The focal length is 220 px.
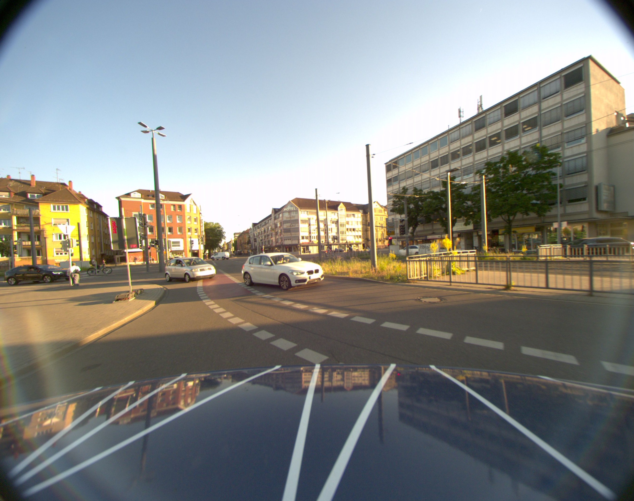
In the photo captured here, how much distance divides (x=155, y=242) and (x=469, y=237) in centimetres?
4256

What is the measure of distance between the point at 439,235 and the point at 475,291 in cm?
3402

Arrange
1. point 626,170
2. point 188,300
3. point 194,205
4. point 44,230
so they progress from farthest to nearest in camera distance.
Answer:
1. point 194,205
2. point 44,230
3. point 626,170
4. point 188,300

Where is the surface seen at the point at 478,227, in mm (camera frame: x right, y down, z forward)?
(23472, -3729, 32665)

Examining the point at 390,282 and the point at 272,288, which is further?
the point at 272,288

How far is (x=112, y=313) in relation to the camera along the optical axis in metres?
6.95

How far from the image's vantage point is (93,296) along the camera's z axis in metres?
10.4

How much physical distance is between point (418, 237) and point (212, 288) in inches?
1480

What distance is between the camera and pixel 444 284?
719cm

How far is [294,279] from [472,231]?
33168mm

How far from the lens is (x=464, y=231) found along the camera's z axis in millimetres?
32618

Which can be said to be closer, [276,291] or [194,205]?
[276,291]

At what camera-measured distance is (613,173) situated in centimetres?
2426

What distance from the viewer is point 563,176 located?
24.6 meters

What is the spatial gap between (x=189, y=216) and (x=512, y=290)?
7614 centimetres

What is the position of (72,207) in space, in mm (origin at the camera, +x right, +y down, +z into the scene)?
(-56139, -10479, 50838)

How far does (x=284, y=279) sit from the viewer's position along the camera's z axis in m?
8.27

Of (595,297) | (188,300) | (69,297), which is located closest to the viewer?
(595,297)

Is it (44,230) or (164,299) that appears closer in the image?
(164,299)

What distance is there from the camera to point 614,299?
16.7 feet

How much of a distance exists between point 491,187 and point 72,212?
262ft

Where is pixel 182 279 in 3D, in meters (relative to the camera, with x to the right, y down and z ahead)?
(-8.21, 1.60, 13.48)

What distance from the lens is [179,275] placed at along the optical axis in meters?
14.0
